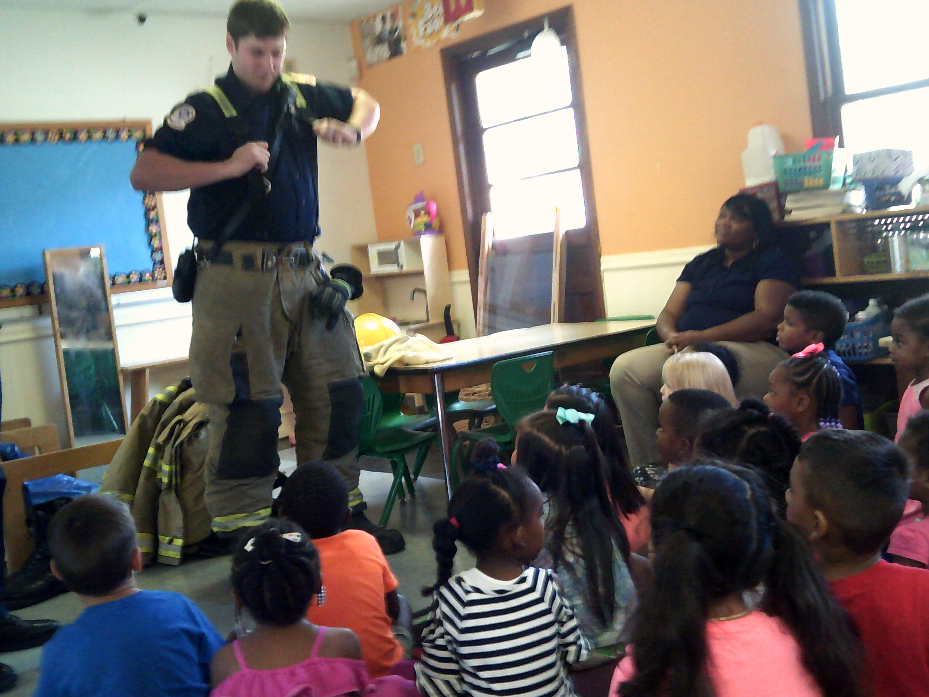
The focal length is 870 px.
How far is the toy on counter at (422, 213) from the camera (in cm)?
591.8
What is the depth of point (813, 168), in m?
3.641
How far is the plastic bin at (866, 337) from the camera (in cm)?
355.5
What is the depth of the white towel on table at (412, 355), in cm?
345.1
